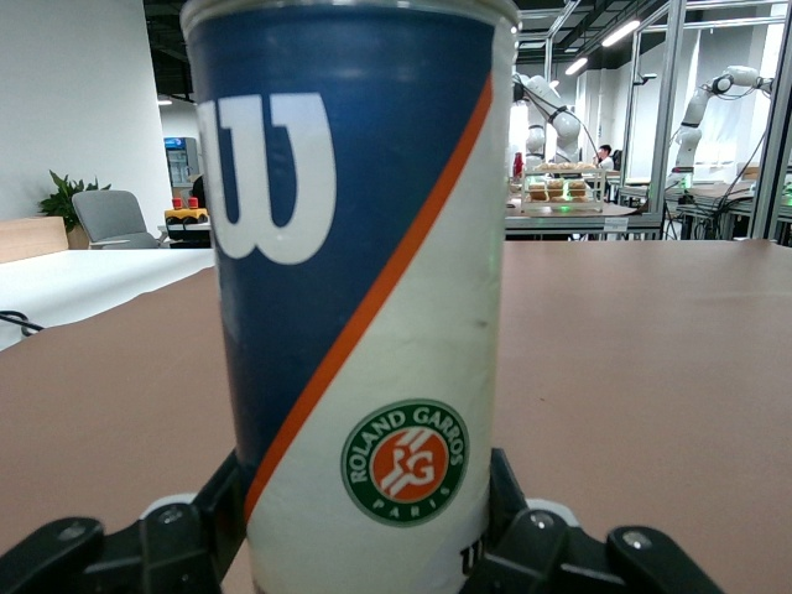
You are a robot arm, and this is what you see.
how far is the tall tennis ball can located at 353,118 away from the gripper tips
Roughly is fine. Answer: ~12 cm
